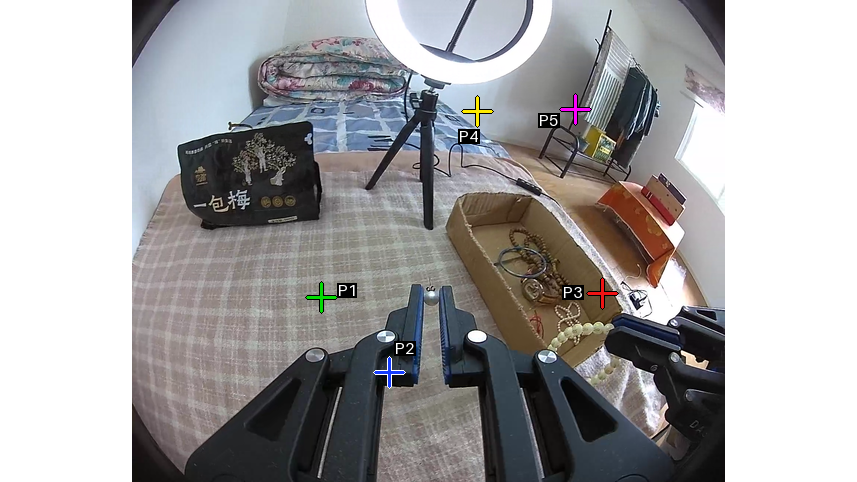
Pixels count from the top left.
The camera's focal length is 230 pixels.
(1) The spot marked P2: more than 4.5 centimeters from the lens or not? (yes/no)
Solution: yes
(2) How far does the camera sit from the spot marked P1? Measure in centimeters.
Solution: 23 centimeters
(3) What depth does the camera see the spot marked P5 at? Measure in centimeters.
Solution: 175 centimeters
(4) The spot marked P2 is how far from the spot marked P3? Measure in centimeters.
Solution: 33 centimeters
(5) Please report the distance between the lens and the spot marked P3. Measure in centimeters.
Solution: 26 centimeters
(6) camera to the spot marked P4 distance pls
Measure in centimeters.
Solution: 162 centimeters
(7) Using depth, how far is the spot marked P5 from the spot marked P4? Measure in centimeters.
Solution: 118 centimeters
